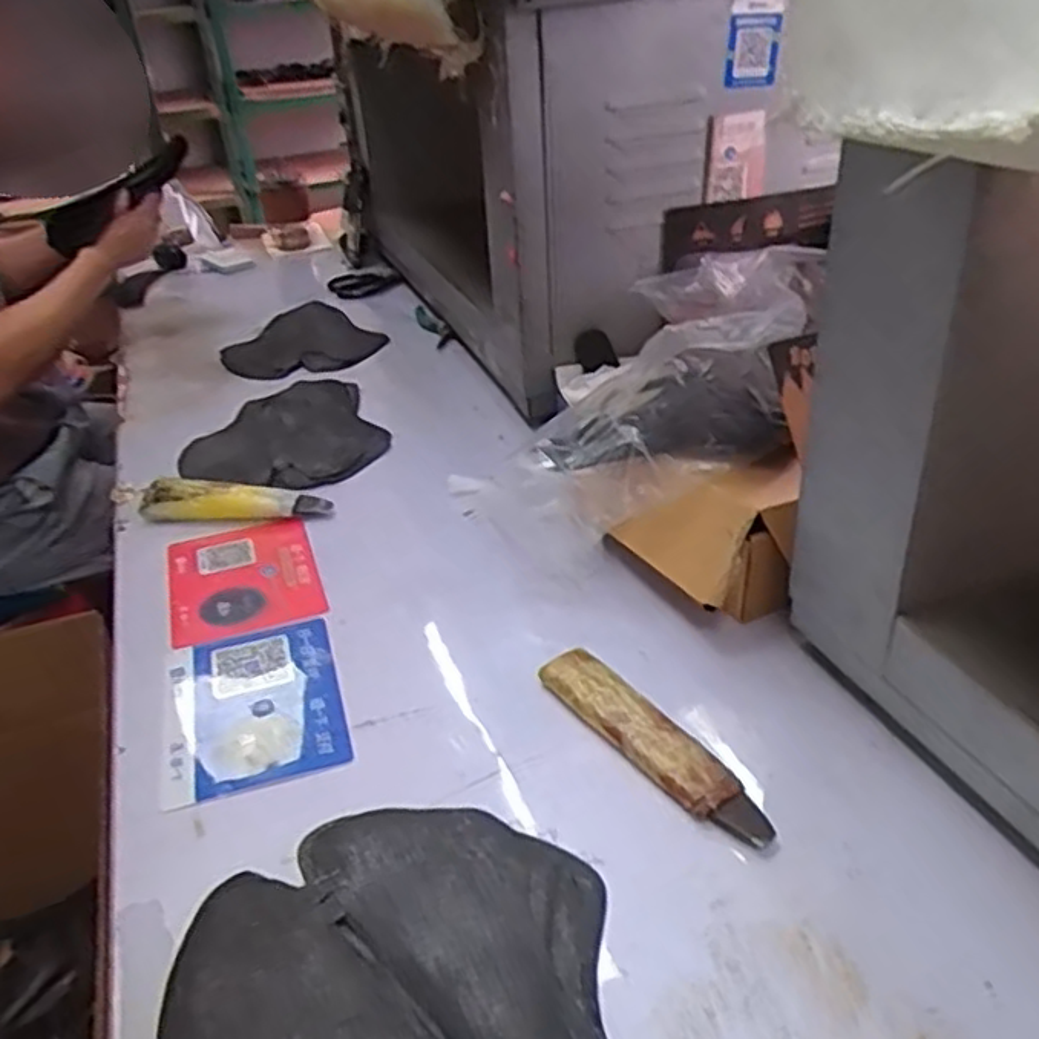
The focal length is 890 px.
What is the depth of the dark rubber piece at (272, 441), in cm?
96.1
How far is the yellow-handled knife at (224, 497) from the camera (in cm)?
81.9
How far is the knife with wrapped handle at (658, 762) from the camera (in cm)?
55.8
